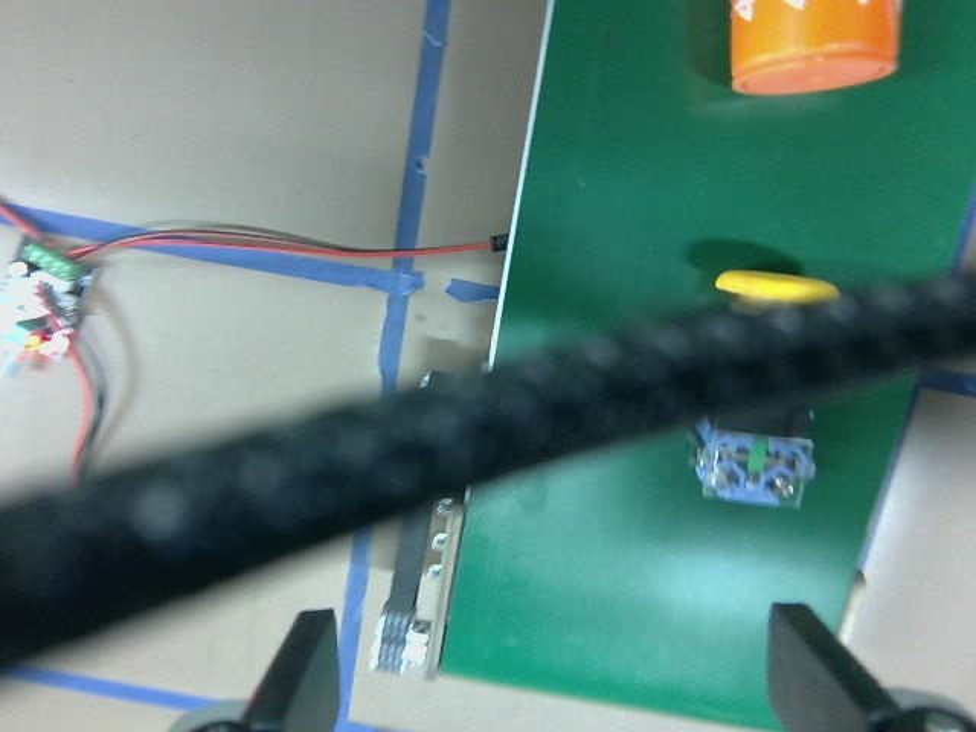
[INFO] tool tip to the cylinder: 18 centimeters.
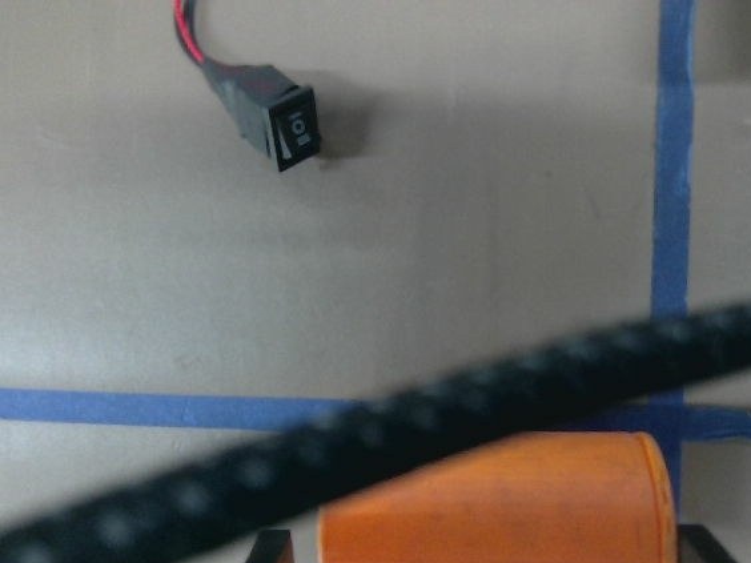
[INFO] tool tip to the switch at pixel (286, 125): 12 centimeters.
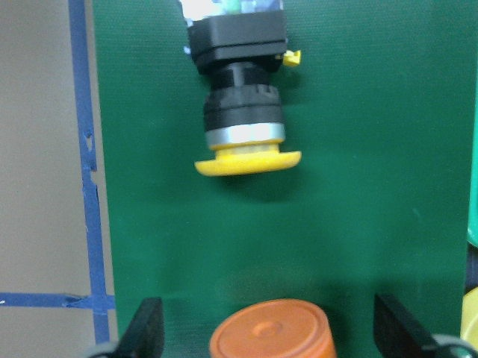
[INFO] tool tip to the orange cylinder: 3 centimeters.
